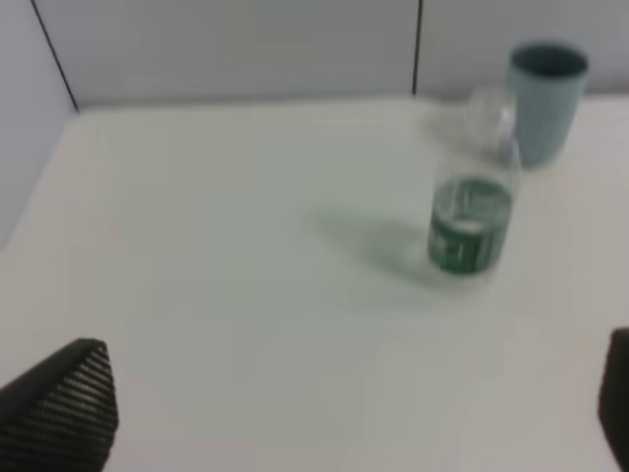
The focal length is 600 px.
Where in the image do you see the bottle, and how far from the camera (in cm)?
(472, 221), 40.5 cm

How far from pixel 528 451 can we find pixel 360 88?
44.1 cm

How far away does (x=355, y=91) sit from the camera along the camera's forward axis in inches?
26.59

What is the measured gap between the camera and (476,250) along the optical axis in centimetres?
41.8

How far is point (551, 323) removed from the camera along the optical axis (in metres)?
0.416

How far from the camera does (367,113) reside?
660 millimetres

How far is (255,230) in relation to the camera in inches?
20.14

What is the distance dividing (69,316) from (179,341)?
9.1cm

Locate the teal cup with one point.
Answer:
(547, 95)

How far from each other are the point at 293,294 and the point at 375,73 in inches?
12.47

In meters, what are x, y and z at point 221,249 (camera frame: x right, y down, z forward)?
(-0.076, 0.014, 0.495)

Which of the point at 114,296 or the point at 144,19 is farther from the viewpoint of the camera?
the point at 144,19

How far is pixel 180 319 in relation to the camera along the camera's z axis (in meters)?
0.439

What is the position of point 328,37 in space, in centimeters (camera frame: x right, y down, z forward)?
(1.6, -20.6, 63.7)

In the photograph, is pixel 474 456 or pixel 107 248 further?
pixel 107 248

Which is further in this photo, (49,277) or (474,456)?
(49,277)

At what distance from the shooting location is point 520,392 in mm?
376

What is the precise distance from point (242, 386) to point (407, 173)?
0.268m

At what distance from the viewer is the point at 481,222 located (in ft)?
1.325
